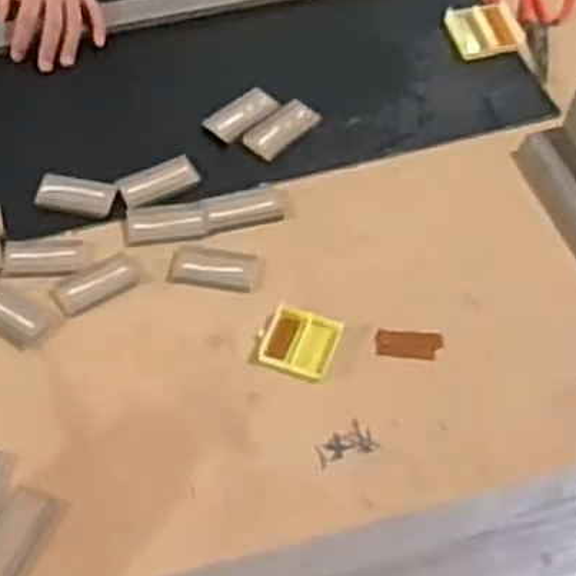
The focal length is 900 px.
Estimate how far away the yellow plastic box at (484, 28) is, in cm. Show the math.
Edges: (449, 39), (520, 26)
Actual size ≈ 8.5 cm
Apparent size = √((520 - 449)² + (39 - 26)²) = 72 px
Distance from the camera = focal length × actual size / apparent size = 900 × 8.5 / 72 = 106.2 cm
